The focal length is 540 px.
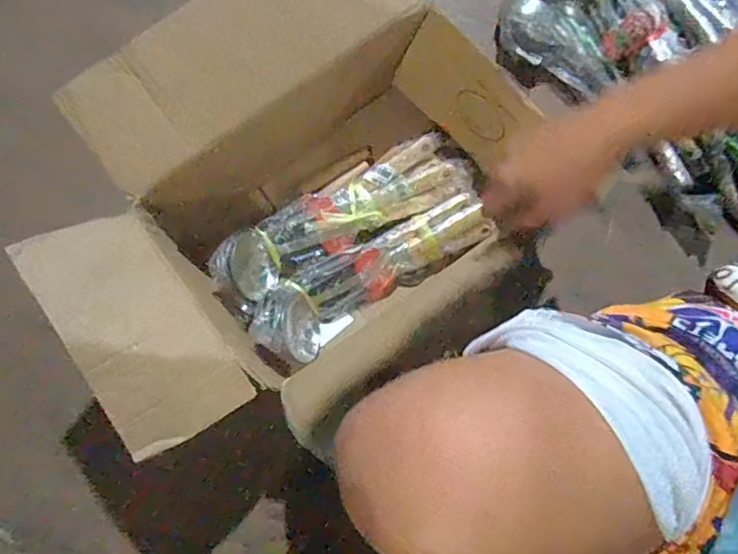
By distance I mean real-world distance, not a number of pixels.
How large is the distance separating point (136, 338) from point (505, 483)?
39.6 centimetres

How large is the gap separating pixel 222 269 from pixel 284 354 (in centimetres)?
13.2

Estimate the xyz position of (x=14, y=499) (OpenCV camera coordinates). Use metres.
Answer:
(-0.489, 0.307, 0.748)

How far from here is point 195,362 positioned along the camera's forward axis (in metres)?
0.55

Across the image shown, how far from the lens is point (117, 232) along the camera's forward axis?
58.3 centimetres

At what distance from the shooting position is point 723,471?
0.29 m

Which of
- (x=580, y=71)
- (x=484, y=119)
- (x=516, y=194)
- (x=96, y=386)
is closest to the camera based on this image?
(x=516, y=194)

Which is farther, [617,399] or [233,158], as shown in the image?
[233,158]

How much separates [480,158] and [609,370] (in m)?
0.49

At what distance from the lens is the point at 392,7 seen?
2.081 ft

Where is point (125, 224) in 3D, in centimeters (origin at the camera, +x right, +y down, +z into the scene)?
(-26.6, -5.8, 59.2)

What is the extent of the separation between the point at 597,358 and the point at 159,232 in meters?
0.52

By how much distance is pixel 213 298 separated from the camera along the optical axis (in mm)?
650

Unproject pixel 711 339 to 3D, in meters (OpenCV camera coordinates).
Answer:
(0.210, 0.039, 0.333)

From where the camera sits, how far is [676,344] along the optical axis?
329 mm

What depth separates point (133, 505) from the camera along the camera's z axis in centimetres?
68.3

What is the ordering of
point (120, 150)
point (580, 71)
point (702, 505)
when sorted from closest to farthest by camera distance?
point (702, 505) < point (120, 150) < point (580, 71)

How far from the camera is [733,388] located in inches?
12.27

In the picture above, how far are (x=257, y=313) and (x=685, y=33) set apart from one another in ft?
2.17

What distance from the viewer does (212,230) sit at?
76.0 cm

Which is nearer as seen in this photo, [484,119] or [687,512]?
[687,512]

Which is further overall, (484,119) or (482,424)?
(484,119)

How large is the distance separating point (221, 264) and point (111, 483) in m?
0.31
